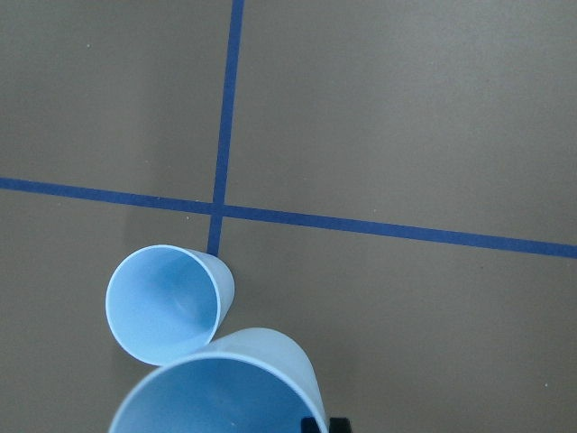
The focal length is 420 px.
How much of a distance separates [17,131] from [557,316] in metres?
0.475

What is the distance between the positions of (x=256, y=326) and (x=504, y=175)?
0.759 feet

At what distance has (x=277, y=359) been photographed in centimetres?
19.7

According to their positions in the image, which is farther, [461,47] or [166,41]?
[166,41]

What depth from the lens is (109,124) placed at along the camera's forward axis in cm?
35.9

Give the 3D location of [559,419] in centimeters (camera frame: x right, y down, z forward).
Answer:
(20.8, 15.7, 31.7)

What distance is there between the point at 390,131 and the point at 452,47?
82 millimetres

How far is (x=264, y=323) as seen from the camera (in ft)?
1.120

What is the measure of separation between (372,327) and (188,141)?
21.6 cm

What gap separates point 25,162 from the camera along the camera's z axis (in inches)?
14.41

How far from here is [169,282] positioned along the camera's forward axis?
336 millimetres

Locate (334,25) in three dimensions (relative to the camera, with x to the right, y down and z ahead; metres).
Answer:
(0.038, -0.156, 0.342)

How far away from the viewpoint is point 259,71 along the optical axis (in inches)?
13.67

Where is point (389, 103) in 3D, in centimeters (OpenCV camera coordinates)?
(8.2, -9.0, 33.6)

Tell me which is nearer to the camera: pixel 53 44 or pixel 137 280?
pixel 137 280

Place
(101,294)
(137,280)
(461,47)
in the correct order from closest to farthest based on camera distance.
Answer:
(137,280) < (461,47) < (101,294)

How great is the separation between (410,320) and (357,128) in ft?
0.523

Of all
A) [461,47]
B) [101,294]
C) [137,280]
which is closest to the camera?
[137,280]

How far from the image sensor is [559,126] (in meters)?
0.322

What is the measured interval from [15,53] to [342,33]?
0.949ft

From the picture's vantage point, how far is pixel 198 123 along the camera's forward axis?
351 millimetres

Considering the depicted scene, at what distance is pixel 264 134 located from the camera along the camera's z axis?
0.345 metres
